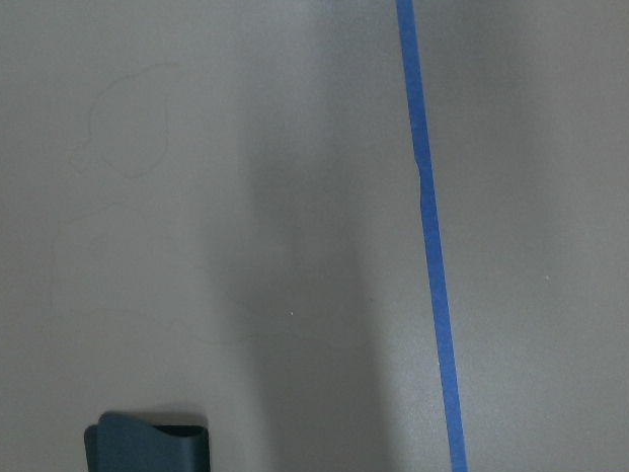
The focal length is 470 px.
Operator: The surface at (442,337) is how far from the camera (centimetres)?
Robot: around 30.3cm
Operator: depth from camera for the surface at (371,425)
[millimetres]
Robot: around 318mm
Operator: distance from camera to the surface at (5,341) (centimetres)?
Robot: around 36.6cm
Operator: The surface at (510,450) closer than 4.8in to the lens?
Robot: no
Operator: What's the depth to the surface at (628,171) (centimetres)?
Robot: around 27.5cm
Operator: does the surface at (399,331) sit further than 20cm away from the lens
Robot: yes
